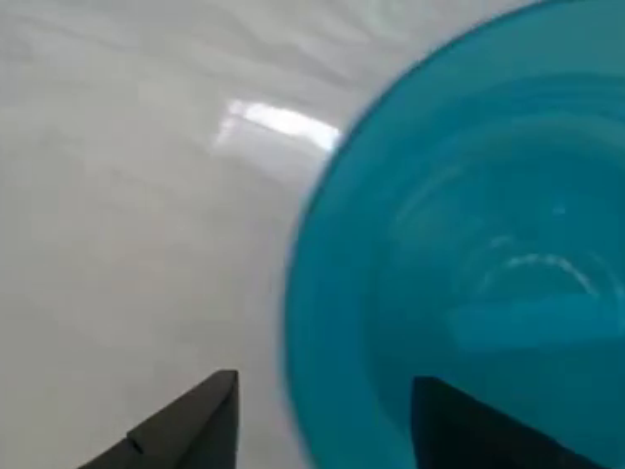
How far above or below the gripper's pointing line does the light blue bowl at (562,309) sit in the in-hand camera? Tell me briefly.

Shift 1.5 centimetres up to line up.

In order to align with the light blue bowl at (562,309), should the arm translate left or right? Tell me briefly.

The light blue bowl at (562,309)? right.

What distance is the light blue bowl at (562,309) from the camera at? Tell me briefly.

Around 11.2 centimetres.

